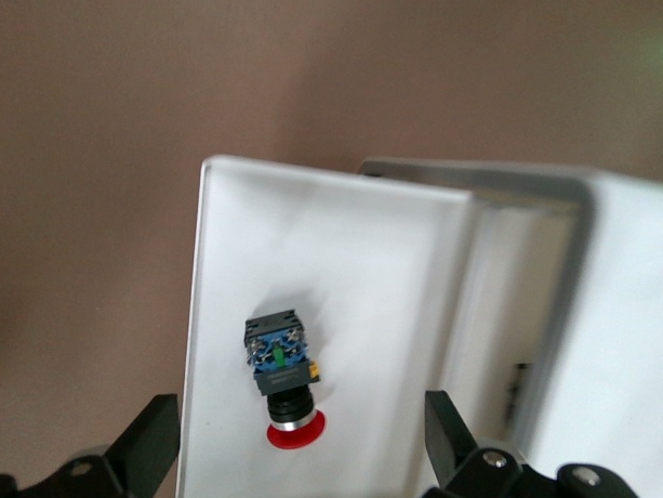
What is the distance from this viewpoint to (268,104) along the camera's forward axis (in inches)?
14.82

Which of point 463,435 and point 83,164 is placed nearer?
point 463,435

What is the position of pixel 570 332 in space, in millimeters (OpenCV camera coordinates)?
(82, 29, 144)

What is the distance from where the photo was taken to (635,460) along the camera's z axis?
0.17 metres

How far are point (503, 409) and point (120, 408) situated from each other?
36.2cm

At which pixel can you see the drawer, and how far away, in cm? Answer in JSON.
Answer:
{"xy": [240, 310], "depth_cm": 25.4}

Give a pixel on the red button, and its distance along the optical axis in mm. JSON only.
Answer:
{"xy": [287, 388], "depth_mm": 240}

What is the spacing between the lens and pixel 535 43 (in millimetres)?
419

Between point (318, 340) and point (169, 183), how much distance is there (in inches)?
8.16

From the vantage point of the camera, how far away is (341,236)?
0.25 m

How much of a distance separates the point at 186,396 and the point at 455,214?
20.0cm

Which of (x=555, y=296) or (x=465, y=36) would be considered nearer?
(x=555, y=296)

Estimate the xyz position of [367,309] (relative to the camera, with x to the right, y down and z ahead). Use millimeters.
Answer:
(23, 39, 271)

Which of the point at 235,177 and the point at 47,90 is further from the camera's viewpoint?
the point at 47,90

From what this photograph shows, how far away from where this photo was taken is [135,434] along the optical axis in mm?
120

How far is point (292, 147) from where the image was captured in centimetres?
39.0

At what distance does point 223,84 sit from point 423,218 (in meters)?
0.22

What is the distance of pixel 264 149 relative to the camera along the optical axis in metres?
0.39

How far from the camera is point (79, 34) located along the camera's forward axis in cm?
33.1
